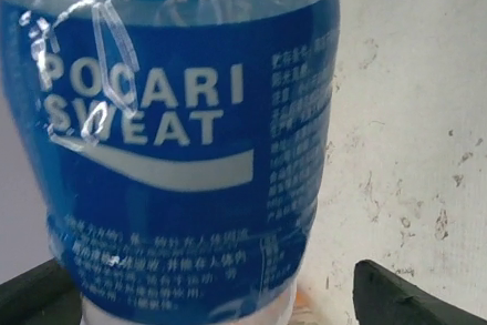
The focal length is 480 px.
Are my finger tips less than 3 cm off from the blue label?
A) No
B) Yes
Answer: A)
